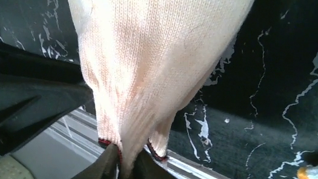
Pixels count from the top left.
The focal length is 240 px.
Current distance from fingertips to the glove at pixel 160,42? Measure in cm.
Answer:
6.8 centimeters.
